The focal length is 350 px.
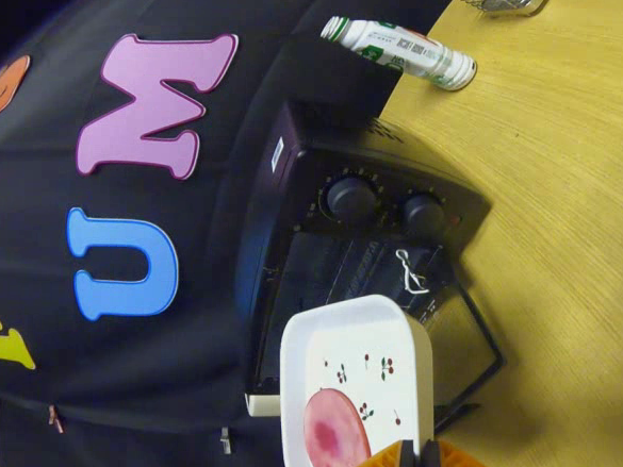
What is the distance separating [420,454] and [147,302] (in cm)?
86.5

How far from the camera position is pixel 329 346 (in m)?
0.211

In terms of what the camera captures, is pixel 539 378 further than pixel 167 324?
No

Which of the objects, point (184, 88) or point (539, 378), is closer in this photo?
point (539, 378)

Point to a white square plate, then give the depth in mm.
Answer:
[363,353], 182 mm

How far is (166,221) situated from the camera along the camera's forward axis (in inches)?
29.69

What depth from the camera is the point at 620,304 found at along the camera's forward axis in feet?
0.533

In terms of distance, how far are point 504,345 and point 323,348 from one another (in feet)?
0.552

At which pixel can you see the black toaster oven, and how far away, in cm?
(315,210), 26.3 cm

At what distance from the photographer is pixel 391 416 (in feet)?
0.487

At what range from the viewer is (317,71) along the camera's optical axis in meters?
0.649

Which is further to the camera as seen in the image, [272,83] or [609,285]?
[272,83]

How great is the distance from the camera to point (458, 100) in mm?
401

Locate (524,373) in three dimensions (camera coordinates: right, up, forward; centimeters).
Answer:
(17.4, -13.2, 22.8)

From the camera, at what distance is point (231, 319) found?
889 mm

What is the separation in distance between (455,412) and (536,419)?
0.241 feet

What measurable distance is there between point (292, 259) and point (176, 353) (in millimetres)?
792

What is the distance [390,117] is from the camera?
0.596 m

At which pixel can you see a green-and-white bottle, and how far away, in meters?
(400, 50), 0.348 meters

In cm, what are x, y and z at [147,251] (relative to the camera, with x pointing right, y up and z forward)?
(-39.8, -2.5, 77.4)

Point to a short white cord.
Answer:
(409,273)
